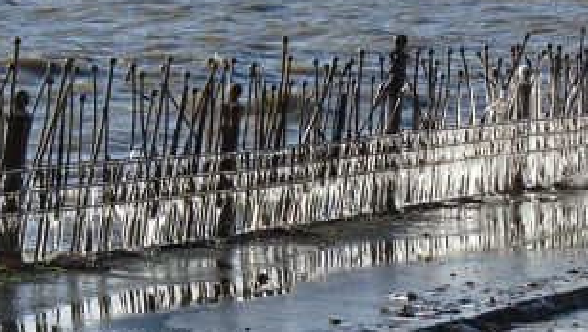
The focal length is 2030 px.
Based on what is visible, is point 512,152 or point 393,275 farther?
point 512,152

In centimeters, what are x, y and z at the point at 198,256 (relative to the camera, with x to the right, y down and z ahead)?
(-73, 69, 1543)

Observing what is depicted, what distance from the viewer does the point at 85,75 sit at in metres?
57.0

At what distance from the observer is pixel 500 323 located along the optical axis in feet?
42.4

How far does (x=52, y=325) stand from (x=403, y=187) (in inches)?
303

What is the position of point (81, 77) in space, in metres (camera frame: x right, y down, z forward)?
(-5.80, -2.40, 55.58)

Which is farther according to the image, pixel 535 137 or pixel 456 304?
pixel 535 137

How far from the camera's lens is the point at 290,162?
17.4 meters

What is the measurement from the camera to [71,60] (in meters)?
16.4

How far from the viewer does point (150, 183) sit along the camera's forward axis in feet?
51.9

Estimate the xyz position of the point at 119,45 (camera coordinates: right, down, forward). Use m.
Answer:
(-6.05, -4.19, 70.81)

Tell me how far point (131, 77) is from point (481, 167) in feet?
13.4

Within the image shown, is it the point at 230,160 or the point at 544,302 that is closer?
the point at 544,302

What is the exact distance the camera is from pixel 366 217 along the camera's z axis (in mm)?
18358

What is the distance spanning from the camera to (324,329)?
486 inches

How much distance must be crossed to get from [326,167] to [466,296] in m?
4.29

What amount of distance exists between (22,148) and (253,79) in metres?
6.19

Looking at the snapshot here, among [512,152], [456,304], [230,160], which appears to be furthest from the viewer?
[512,152]

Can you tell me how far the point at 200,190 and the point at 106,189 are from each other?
117cm

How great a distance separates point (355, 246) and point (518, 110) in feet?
19.5

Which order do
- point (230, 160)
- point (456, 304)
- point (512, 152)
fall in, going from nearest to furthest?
point (456, 304) → point (230, 160) → point (512, 152)

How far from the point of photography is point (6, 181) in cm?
1474

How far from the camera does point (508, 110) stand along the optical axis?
72.1 ft
